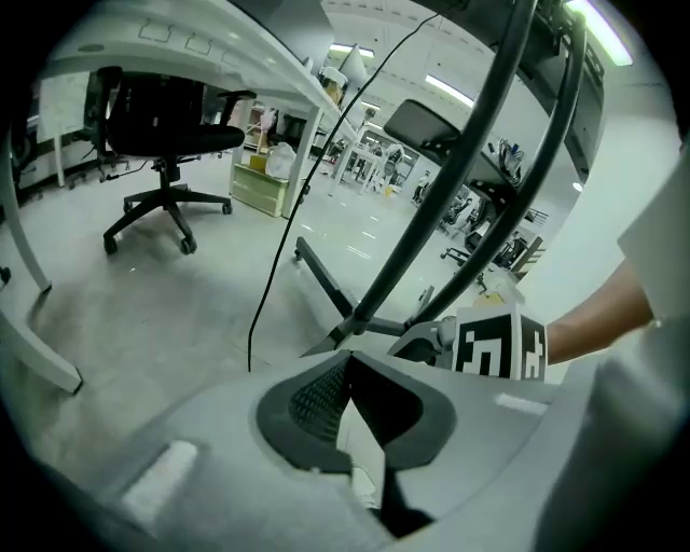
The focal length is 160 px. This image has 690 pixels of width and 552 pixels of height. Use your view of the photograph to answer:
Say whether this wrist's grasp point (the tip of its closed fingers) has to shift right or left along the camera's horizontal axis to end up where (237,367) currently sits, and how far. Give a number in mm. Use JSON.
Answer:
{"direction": "left", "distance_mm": 275}

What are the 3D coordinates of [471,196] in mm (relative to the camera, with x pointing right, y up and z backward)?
(2950, 1809, -3127)

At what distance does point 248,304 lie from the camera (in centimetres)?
45.7

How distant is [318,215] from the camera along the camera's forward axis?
48.35 inches

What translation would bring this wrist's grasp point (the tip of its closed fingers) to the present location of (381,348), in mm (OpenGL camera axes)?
(106, -209, -412)

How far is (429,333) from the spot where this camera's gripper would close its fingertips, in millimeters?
121

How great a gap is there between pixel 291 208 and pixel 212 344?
0.84 meters

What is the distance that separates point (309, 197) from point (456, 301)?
61.89 inches

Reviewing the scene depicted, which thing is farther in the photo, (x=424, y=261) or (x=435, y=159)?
(x=424, y=261)

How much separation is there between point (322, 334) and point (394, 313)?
36.0cm

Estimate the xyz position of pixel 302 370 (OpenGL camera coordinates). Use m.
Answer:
(-0.023, -0.050, -0.073)

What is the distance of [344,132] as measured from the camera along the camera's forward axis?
107.9cm

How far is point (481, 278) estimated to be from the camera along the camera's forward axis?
59.60 inches

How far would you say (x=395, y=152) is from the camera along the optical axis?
3402 millimetres

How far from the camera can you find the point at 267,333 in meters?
0.42

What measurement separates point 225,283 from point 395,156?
14.640ft

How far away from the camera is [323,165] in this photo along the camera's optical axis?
3.12 m

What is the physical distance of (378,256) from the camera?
110.2 centimetres

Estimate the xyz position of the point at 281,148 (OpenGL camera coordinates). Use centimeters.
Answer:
(-36.9, 69.6, -74.3)

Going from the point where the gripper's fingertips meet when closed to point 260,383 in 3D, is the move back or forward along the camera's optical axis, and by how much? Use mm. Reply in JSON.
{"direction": "back", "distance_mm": 52}

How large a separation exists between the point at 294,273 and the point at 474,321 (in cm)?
62.3

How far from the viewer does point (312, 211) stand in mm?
1224

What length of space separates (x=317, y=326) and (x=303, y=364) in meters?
0.45

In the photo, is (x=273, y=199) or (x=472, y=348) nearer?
(x=472, y=348)

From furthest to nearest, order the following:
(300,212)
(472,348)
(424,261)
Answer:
(424,261) > (300,212) > (472,348)

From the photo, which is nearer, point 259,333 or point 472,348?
point 472,348

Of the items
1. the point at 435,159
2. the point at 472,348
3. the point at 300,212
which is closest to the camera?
the point at 472,348
